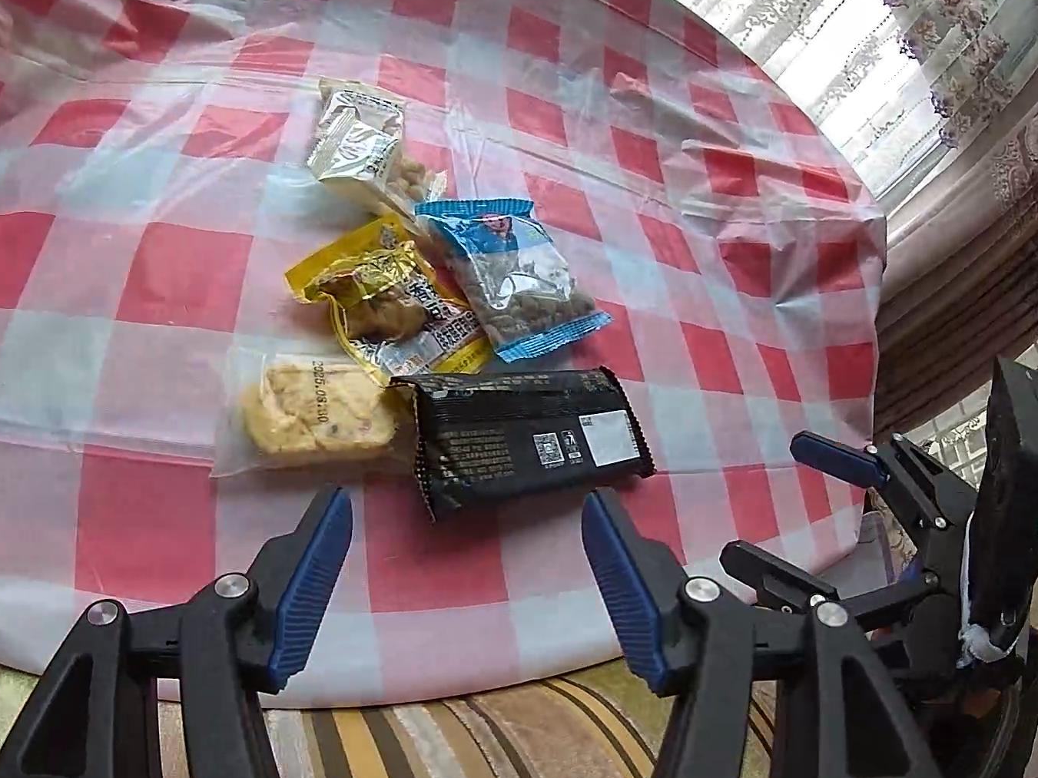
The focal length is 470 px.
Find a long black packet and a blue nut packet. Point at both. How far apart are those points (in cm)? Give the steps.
Long black packet: at (495, 436), depth ≈ 18.2 cm
Blue nut packet: at (517, 283), depth ≈ 23.1 cm
Difference across the image ≈ 7.0 cm
Depth difference = 23.1 - 18.2 = 4.9 cm
Total distance = √(difference across the image² + depth difference²) = √(7.0² + 4.9²) = 8.5 cm
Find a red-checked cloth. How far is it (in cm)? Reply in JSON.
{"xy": [158, 120], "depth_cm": 21.2}
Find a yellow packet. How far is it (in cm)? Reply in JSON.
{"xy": [397, 318], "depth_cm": 19.9}
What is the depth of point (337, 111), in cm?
24.9
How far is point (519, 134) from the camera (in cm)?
34.4
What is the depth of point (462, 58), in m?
0.35
